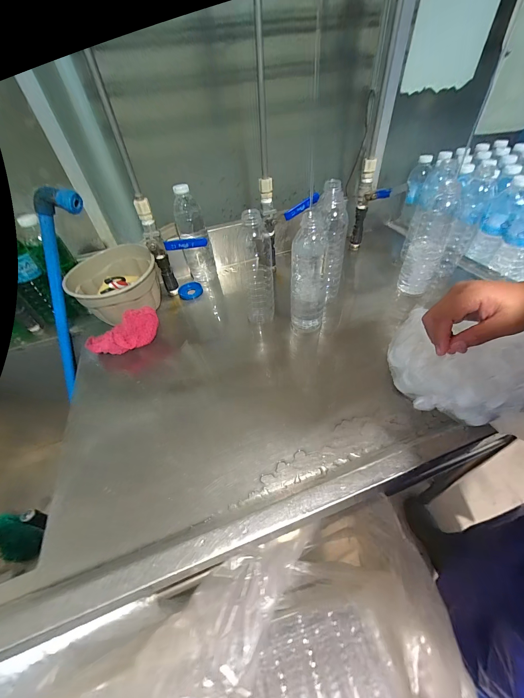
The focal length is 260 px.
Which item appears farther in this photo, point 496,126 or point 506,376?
point 496,126

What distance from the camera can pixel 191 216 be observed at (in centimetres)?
56.9

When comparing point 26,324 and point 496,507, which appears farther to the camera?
point 496,507

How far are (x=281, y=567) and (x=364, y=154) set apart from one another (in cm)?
94.5

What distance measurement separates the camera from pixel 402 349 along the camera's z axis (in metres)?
0.379

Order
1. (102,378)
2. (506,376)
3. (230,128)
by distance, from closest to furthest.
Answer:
(506,376) → (102,378) → (230,128)

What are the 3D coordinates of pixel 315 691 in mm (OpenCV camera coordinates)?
(101, 646, 498)

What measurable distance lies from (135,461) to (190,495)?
100mm

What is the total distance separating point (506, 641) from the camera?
382 millimetres

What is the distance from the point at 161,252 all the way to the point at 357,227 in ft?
1.586

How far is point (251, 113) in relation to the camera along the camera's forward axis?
0.669m

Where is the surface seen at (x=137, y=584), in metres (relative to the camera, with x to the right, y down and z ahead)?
(-0.129, 0.244, 0.274)

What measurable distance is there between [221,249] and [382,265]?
40.1 centimetres

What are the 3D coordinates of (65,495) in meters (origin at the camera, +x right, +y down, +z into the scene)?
(-0.258, 0.193, 0.347)

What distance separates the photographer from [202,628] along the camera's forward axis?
12.55 inches

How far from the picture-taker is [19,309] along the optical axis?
0.556 meters

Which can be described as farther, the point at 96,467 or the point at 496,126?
the point at 496,126

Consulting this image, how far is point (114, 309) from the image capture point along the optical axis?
0.518 m

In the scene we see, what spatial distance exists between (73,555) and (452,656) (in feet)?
1.605

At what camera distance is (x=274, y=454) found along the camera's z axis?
0.359 meters

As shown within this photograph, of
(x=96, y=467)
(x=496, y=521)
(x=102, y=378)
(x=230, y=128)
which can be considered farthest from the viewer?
(x=230, y=128)

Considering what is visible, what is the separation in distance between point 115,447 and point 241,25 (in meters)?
0.917

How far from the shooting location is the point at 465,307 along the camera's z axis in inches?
10.72
